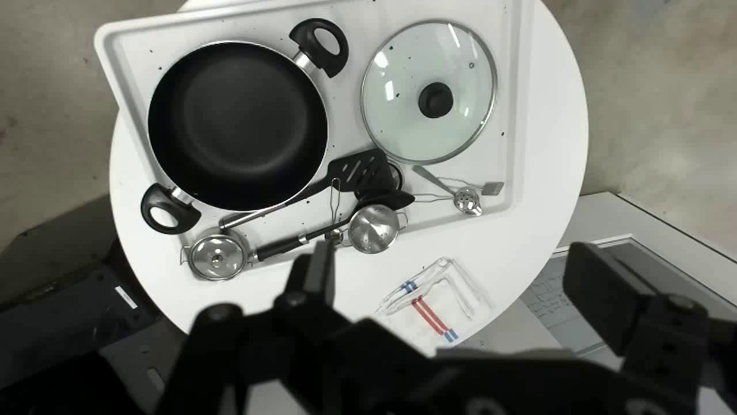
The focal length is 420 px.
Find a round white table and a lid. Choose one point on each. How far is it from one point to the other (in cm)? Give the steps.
Round white table: pixel (556, 127), depth ~ 83.4 cm
Lid: pixel (407, 123), depth ~ 76.2 cm
Offset in the image plane ~ 30.1 cm
Depth offset = 83.4 - 76.2 = 7.2 cm
Distance = sqrt(offset in the image plane**2 + depth offset**2) = sqrt(30.1**2 + 7.2**2) = 30.9 cm
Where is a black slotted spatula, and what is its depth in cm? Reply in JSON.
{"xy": [360, 170], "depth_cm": 75.9}
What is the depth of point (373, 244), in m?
0.804
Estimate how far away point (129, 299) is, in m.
1.057
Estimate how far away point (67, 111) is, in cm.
128.9
